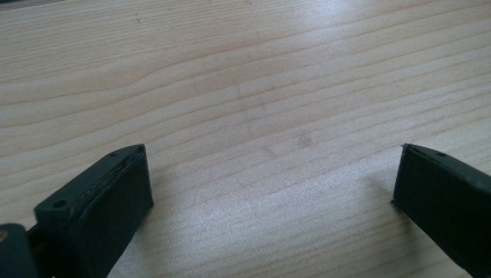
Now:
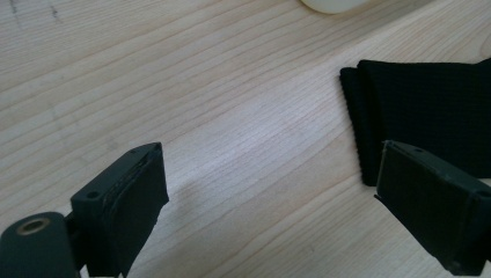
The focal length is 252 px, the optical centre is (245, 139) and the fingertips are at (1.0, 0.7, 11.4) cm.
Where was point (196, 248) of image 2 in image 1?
out of view
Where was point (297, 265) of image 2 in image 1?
out of view
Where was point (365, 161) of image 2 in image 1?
out of view
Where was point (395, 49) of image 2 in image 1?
out of view
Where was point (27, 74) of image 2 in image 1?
[213, 47]
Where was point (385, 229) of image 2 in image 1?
out of view
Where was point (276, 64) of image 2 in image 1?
out of view
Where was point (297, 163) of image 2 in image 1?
out of view
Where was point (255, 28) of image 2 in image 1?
[475, 37]
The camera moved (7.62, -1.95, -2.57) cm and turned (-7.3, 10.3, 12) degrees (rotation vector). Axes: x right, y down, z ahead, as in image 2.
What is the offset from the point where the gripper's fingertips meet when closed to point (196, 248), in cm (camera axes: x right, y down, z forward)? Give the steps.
Same point in image 1: out of view, so can't triangulate
Depth by eye ≈ 12.2 cm
Right of the camera = (x - centre x) * depth / focal length = (196 - 245) * 12.2 / 252 = -2.4 cm
Down from the camera = (y - centre y) * depth / focal length = (248 - 139) * 12.2 / 252 = 5.3 cm
Offset = (right, down, depth) - fingertips = (-2.4, 5.3, 12.2) - (1.0, 0.7, 11.4) = (-3.4, 4.6, 0.8) cm
Would the fingertips close on that exact spot? no
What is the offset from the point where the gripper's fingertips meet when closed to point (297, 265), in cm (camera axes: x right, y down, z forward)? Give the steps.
Same point in image 1: out of view, so can't triangulate
Depth by eye ≈ 12.3 cm
Right of the camera = (x - centre x) * depth / focal length = (297 - 245) * 12.3 / 252 = 2.5 cm
Down from the camera = (y - centre y) * depth / focal length = (265 - 139) * 12.3 / 252 = 6.2 cm
Offset = (right, down, depth) - fingertips = (2.5, 6.2, 12.3) - (1.0, 0.7, 11.4) = (1.5, 5.5, 0.9) cm
Would the fingertips close on that exact spot? no
